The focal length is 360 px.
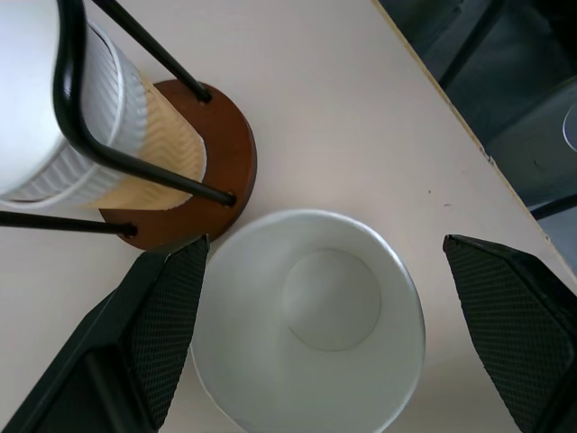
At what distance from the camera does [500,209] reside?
0.605 ft

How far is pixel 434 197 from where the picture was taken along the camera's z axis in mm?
191

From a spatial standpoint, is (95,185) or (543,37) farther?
(543,37)

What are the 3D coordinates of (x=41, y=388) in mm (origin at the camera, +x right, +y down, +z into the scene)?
(-37, 25, 53)

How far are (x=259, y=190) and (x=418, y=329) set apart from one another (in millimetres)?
125

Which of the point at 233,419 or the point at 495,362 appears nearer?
the point at 495,362

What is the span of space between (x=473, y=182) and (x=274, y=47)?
14.0 cm

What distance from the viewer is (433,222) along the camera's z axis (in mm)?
190

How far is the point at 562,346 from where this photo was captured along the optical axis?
0.197ft

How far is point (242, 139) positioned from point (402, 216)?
0.325 feet

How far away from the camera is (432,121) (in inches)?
7.68

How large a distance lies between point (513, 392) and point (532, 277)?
25 millimetres

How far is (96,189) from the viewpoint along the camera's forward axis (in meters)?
0.121

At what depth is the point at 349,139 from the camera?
203 mm

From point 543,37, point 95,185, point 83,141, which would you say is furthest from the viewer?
point 543,37

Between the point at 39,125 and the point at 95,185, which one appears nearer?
the point at 39,125

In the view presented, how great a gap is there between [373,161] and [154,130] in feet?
0.385

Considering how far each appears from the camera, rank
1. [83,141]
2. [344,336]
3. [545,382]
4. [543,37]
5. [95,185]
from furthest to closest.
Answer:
[543,37] > [344,336] > [95,185] > [83,141] > [545,382]

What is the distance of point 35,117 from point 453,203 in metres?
0.184

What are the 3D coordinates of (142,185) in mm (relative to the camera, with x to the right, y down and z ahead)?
(-60, -14, 146)

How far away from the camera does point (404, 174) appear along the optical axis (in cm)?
19.6

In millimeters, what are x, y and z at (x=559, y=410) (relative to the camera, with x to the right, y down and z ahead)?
(48, 34, 62)

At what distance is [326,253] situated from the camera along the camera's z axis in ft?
0.618
